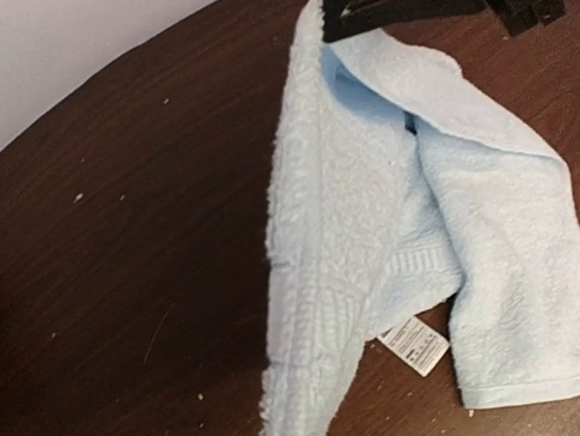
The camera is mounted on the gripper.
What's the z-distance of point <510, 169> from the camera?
287 mm.

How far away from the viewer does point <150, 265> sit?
323 mm.

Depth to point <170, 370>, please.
279 mm.

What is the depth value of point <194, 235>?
330 mm.

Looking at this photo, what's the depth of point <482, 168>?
290 mm.

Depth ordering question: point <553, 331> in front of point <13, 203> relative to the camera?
Yep.

